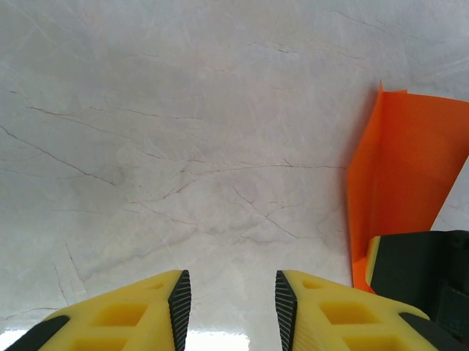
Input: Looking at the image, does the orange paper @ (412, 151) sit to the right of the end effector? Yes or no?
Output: Yes.
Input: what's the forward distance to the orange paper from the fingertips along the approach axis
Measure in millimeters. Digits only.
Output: 132
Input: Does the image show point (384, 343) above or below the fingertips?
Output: Below.
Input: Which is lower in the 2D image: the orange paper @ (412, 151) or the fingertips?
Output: The fingertips.
